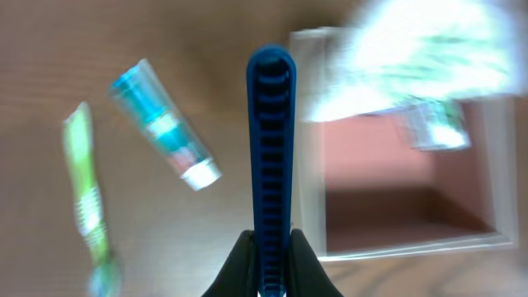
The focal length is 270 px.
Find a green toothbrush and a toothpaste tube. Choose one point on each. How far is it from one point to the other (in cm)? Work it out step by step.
Green toothbrush: at (77, 141), depth ~ 27.2 cm
Toothpaste tube: at (138, 91), depth ~ 28.2 cm
Offset in the image plane ~ 7.8 cm
Depth offset = 28.2 - 27.2 = 1.0 cm
Total distance = sqrt(offset in the image plane**2 + depth offset**2) = sqrt(7.8**2 + 1.0**2) = 7.9 cm
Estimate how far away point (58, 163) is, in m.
0.267
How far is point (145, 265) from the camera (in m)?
0.274
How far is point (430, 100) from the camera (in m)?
0.280
